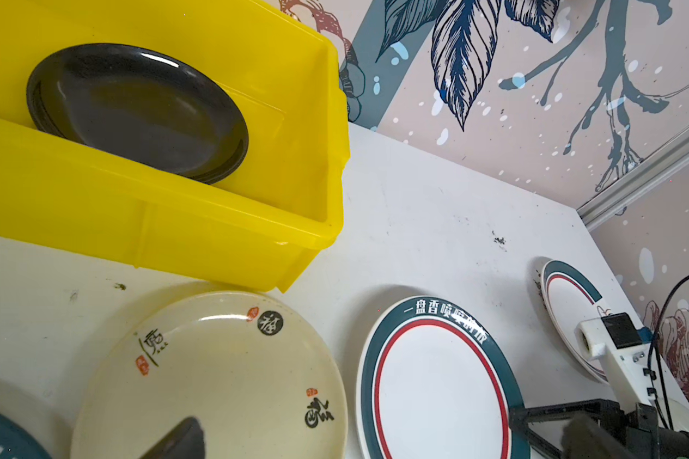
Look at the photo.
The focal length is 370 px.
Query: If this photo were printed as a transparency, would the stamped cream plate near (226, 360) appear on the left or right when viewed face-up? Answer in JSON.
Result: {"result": "left"}
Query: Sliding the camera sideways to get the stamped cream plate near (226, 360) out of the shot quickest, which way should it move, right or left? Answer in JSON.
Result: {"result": "right"}
